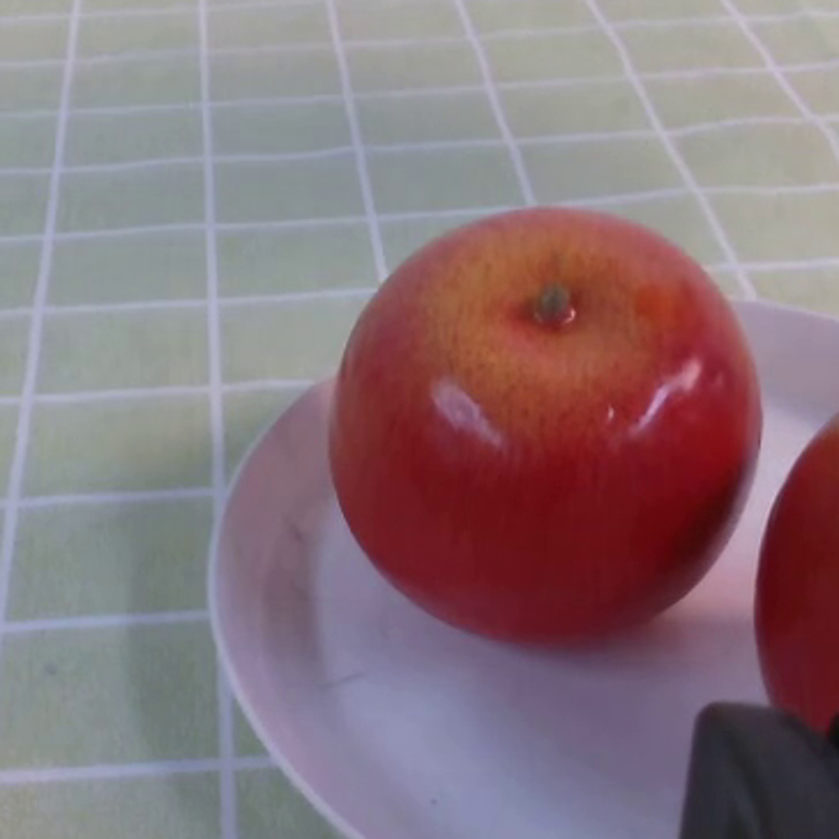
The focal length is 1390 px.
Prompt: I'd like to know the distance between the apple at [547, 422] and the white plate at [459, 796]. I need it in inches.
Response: 2.8 in.

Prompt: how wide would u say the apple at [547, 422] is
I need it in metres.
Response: 0.075 m.

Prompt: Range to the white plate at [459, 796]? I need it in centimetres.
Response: 25.6 cm.

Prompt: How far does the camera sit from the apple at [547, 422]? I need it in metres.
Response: 0.232 m.

